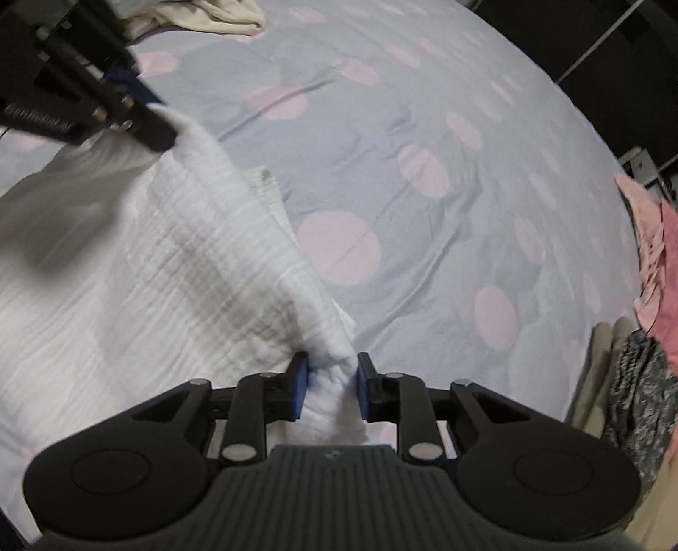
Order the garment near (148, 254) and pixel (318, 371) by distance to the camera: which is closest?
pixel (318, 371)
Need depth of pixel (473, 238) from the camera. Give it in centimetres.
about 31.5 centimetres
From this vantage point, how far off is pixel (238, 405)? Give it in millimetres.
about 73 millimetres
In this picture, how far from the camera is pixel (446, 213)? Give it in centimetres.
about 31.2 centimetres
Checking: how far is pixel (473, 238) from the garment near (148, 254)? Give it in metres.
about 0.302 metres
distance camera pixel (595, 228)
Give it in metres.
about 0.465 metres
